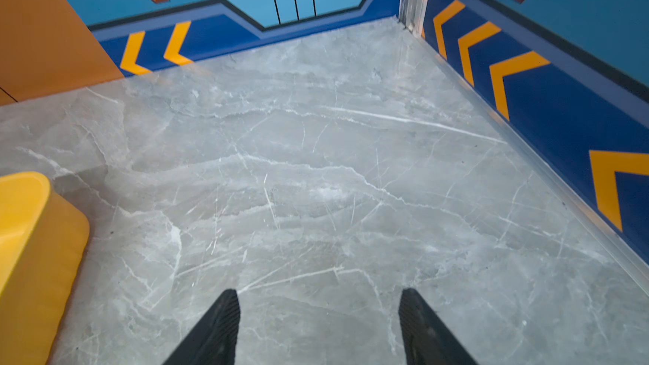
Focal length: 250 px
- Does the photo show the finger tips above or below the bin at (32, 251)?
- Below.
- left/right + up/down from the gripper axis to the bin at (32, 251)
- 0.229 m to the left, then 0.062 m down.
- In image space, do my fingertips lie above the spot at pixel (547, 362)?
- Yes.
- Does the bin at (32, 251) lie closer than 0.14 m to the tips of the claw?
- No.
